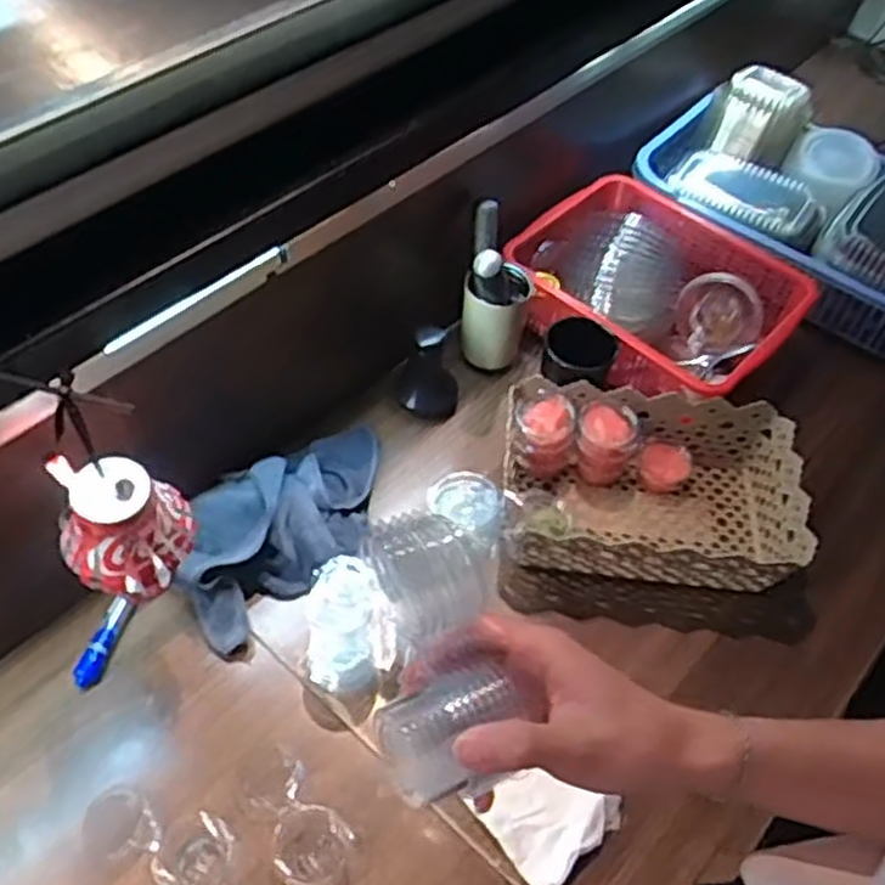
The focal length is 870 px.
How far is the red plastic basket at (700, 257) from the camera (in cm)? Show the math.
Edge pixels: (526, 227), (766, 361)
Physical size ~ 33.2 cm
Size in the image = sqrt((766 - 526)**2 + (361 - 227)**2) = 275 px
Depth = focal length * physical size / size in the image = 870 * 33.2 / 275 = 105.0 cm
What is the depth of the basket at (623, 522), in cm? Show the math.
Edge pixels: (502, 468), (810, 504)
Physical size ~ 31.9 cm
Size in the image = sqrt((810 - 502)**2 + (504 - 468)**2) = 310 px
Depth = focal length * physical size / size in the image = 870 * 31.9 / 310 = 89.5 cm
